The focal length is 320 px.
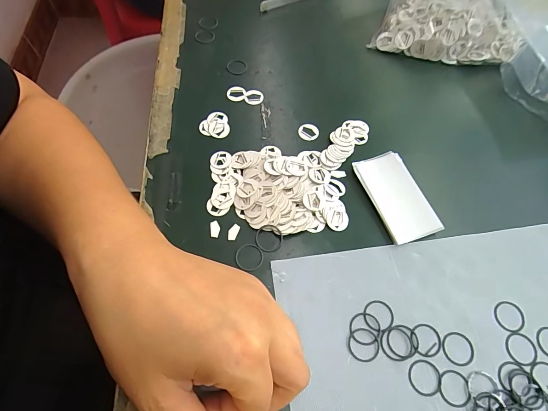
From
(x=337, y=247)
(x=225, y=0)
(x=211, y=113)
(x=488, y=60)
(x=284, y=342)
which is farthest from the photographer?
(x=225, y=0)

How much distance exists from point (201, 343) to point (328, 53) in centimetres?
34.7

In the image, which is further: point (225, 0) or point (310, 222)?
point (225, 0)

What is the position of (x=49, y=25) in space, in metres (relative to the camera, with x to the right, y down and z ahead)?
(-1.002, -0.802, 1.447)

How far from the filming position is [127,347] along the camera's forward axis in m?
0.147

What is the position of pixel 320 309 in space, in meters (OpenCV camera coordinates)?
(0.032, 0.071, 0.223)

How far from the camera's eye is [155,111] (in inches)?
11.56

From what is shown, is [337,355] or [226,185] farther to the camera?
[226,185]

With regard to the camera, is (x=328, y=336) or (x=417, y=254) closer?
(x=328, y=336)

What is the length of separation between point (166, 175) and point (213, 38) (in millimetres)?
171

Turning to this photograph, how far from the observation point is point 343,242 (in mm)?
246

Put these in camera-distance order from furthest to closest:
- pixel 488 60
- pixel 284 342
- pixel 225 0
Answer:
1. pixel 225 0
2. pixel 488 60
3. pixel 284 342

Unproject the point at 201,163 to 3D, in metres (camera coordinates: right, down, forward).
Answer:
(-0.061, -0.035, 0.272)

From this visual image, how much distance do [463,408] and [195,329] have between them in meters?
0.176

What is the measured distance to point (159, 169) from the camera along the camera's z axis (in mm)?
269

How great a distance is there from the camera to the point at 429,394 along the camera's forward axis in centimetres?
20.3

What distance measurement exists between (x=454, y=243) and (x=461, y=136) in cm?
18.5

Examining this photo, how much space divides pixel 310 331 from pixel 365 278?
0.055 metres

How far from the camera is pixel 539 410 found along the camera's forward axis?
20.0 centimetres

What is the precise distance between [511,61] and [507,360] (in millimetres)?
287

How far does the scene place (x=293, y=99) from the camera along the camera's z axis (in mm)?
313

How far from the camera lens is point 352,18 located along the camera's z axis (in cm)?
41.2

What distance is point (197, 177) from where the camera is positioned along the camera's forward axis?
0.875ft
